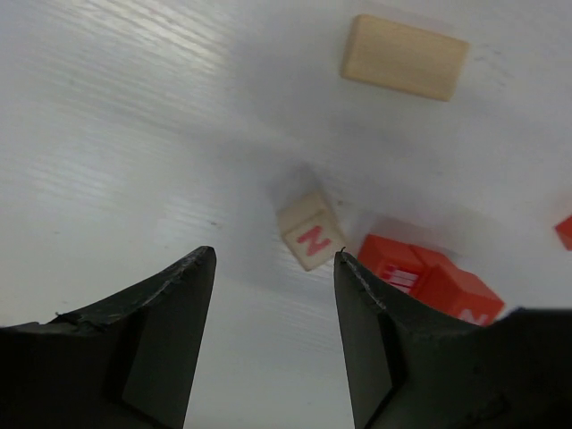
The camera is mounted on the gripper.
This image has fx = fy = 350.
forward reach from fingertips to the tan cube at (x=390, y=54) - 90 mm
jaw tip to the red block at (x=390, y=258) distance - 87 mm
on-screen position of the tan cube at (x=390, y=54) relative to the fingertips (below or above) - above
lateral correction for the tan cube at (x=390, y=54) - right
